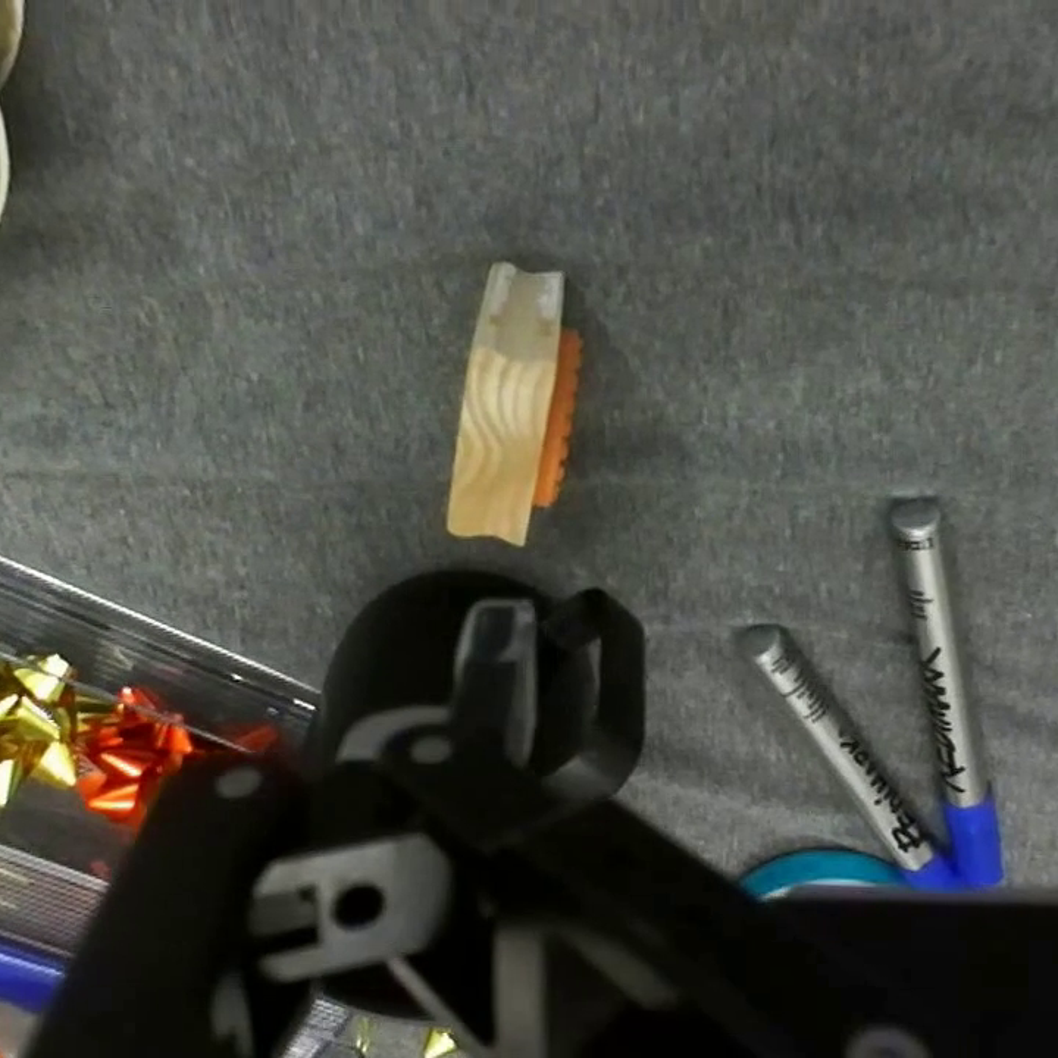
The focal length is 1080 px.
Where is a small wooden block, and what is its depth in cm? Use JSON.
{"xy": [507, 409], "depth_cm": 24.5}
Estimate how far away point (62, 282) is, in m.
0.28
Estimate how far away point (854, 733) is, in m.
0.35
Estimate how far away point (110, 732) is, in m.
0.35
